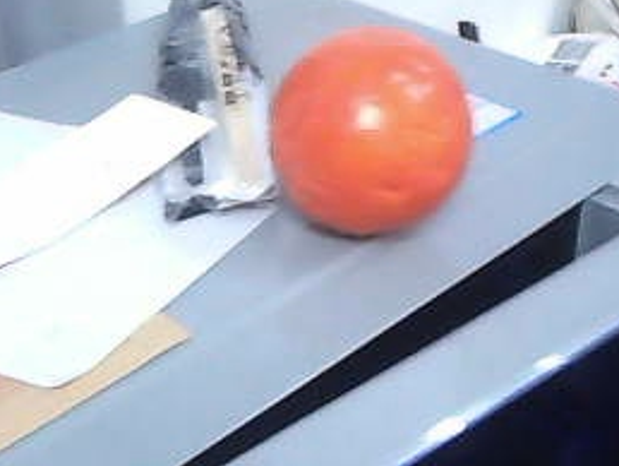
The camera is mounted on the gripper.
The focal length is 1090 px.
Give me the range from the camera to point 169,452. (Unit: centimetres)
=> ~33.0cm.
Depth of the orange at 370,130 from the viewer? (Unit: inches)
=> ~14.9in.
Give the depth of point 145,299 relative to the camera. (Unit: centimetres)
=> ~38.9cm.
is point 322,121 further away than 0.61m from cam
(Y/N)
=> N.
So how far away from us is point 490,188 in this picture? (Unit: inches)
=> ~17.9in.
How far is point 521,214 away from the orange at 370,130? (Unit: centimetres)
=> ~9.2cm.
